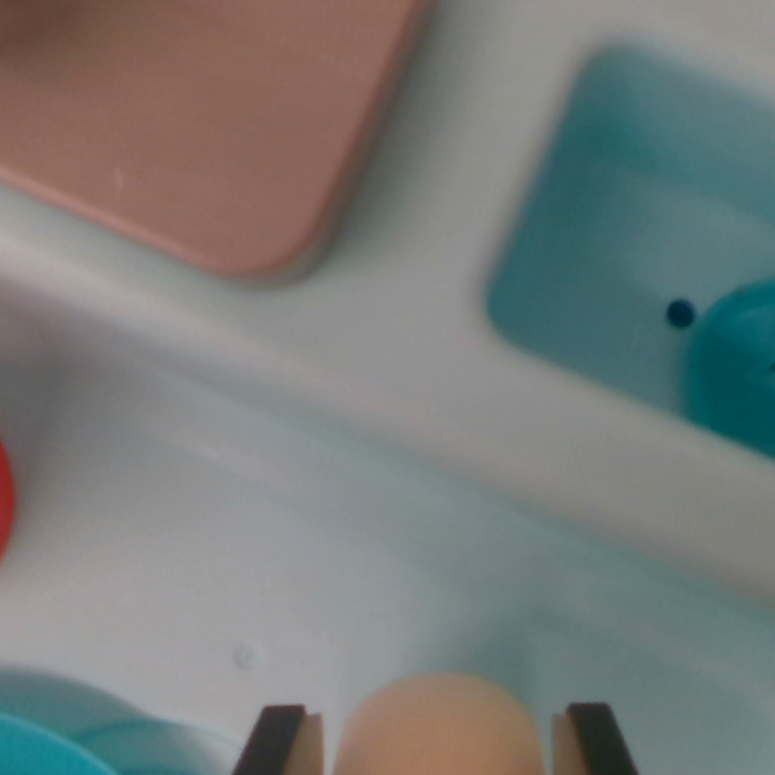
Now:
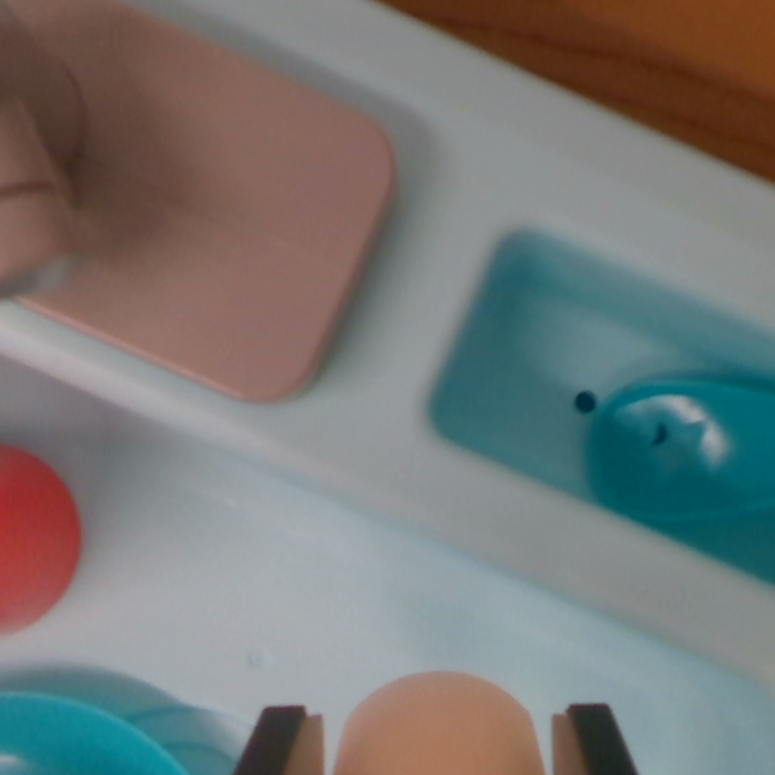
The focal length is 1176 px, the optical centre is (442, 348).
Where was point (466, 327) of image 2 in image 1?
[538, 185]
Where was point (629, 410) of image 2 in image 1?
[743, 321]
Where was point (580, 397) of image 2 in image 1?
[674, 307]
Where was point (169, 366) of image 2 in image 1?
[107, 219]
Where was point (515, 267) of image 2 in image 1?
[595, 119]
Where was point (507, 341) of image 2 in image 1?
[576, 234]
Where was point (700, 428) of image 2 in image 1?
out of view
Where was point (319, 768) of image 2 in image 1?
on the gripper
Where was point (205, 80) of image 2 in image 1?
out of view
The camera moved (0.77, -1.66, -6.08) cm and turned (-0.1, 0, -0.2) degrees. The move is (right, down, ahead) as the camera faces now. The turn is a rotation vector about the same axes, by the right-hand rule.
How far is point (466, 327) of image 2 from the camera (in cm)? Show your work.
Same point in image 1: (538, 185)
Lens distortion: small
With the camera's turn undone = (538, 185) rotated by (0.1, 0, 0.2) degrees = (539, 183)
Shift in y = 183 - 327 = -144 px
Pixels from centre = 183 - 348 = -165 px
Depth = (focal length * move down - pixels from centre * move ahead) / shift = (1176 * (-1.66) - (-165) * (-6.08)) / (-144) = (-1952.16 - 1003.2) / (-144) = -2955.36 / (-144) = 20.5 cm
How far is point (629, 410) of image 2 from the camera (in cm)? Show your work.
Same point in image 1: (743, 321)
Lens distortion: small
With the camera's turn undone = (743, 321) rotated by (0.1, 0, 0.2) degrees = (743, 320)
Shift in x = 743 - 629 = 114 px
Pixels from centre = 743 - 442 = 301 px
Depth = (focal length * move right - pixels from centre * move ahead) / shift = (1176 * 0.77 - 301 * (-6.08)) / 114 = (905.52 - (-1830.08)) / 114 = 2735.6 / 114 = 24.0 cm
